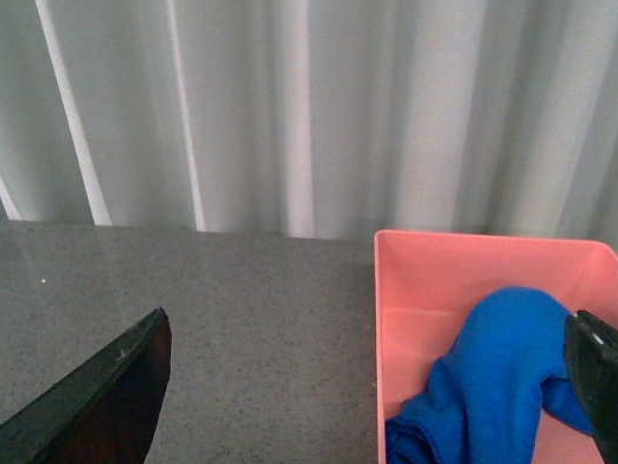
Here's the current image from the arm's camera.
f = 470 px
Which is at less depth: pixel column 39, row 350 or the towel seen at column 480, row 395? The towel seen at column 480, row 395, by the look of it.
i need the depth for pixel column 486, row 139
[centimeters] That's 60.8 centimeters.
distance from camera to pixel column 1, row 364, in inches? Depth: 19.3 inches.
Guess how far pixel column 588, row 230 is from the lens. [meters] Looks like 0.670 meters.
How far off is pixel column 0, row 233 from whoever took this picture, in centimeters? Around 71.0 centimeters.
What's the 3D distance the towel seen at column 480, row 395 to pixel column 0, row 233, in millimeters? Close to 696 millimeters.
